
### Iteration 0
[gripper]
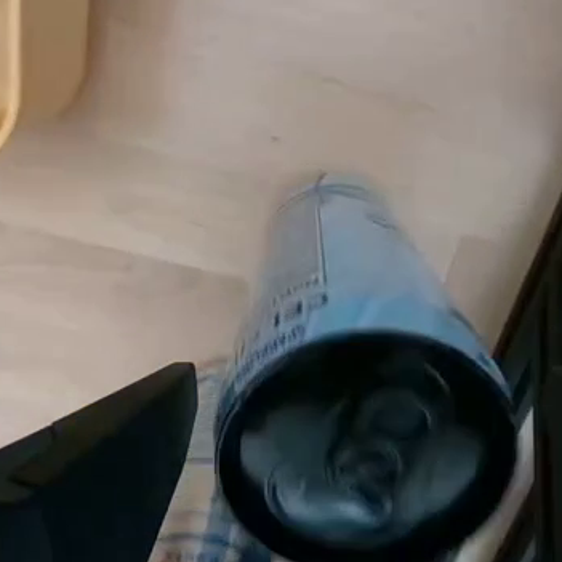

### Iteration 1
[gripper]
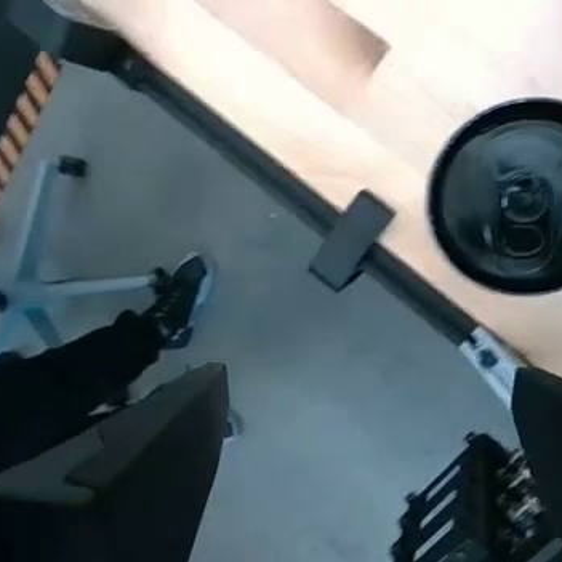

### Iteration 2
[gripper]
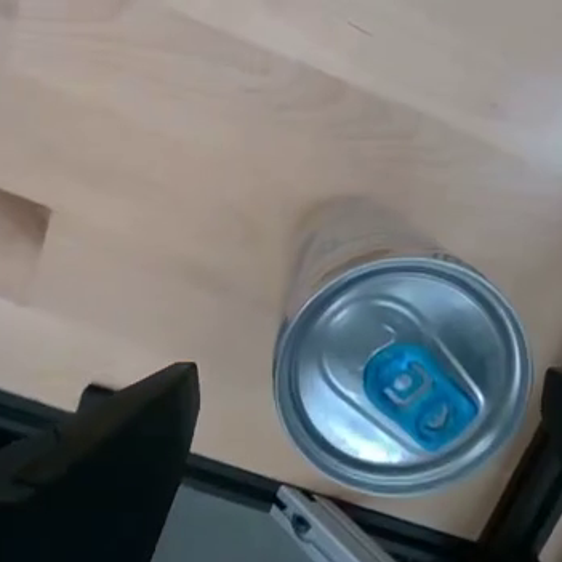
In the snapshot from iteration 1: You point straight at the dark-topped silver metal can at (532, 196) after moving 4.8 cm to the right and 2.9 cm up.
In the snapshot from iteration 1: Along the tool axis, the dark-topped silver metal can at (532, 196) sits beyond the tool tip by 5.0 cm.
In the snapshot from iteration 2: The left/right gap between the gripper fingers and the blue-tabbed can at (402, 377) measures 0.5 cm to the right.
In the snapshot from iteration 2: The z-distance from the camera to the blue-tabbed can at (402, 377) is 10.3 cm.
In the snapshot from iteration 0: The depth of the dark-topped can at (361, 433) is 10.4 cm.
